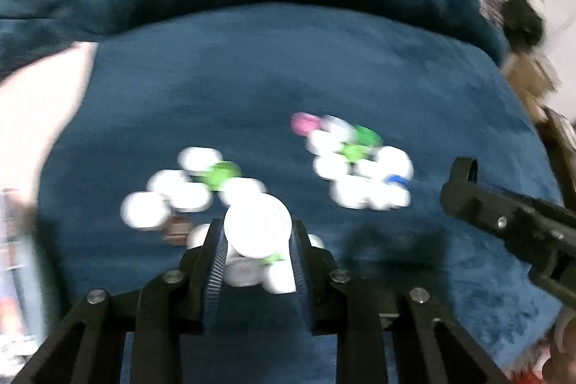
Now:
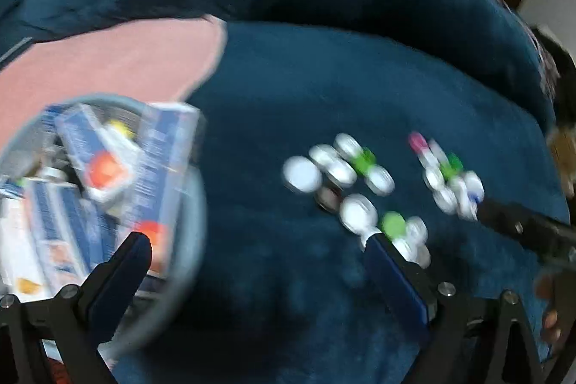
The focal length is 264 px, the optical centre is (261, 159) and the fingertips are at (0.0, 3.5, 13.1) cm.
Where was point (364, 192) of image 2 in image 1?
[220, 212]
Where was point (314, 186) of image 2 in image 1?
[160, 219]
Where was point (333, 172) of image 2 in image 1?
[177, 198]
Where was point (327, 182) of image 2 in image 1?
[174, 211]
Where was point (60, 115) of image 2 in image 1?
out of view
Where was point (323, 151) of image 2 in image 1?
[167, 177]
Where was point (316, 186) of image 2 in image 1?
[162, 219]
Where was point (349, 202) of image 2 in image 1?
[200, 229]
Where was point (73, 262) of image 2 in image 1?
out of view
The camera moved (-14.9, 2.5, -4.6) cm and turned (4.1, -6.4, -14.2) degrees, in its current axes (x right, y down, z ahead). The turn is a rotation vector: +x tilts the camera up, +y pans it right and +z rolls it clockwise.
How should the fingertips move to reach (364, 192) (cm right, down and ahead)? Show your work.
Same point in image 1: (220, 212)
Lens distortion: small
Without the rotation = (220, 212) rotated by (-4.1, 6.4, 14.2) degrees = (235, 223)
Disparity in x = 235 - 364 = -129 px
Pixels from centre = 235 - 261 = -26 px
Depth = (focal length × move right - pixels from centre × move ahead) / disparity = (264 × (-14.9) - (-26) × (-4.6)) / (-129) = (-3933.6 - 119.6) / (-129) = -4053.2 / (-129) = 31.4 cm
Right of the camera ≈ 13.2 cm
Down from the camera ≈ 4.1 cm
From the fingertips = (right, down, depth) - fingertips = (13.2, 4.1, 31.4) - (0.0, 3.5, 13.1) = (13.2, 0.6, 18.3) cm
Is that point where the fingertips would close? no
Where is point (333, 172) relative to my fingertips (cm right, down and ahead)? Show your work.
Same point in image 1: (177, 198)
Lens distortion: small
Without the rotation = (177, 198) rotated by (-4.1, 6.4, 14.2) degrees = (198, 198)
Disparity in x = 198 - 333 = -135 px
Pixels from centre = 198 - 261 = -63 px
Depth = (focal length × move right - pixels from centre × move ahead) / disparity = (264 × (-14.9) - (-63) × (-4.6)) / (-135) = (-3933.6 - 289.8) / (-135) = -4223.4 / (-135) = 31.3 cm
Right of the camera ≈ 8.9 cm
Down from the camera ≈ 1.6 cm
From the fingertips = (right, down, depth) - fingertips = (8.9, 1.6, 31.3) - (0.0, 3.5, 13.1) = (8.9, -1.9, 18.2) cm
Is that point where the fingertips would close? no
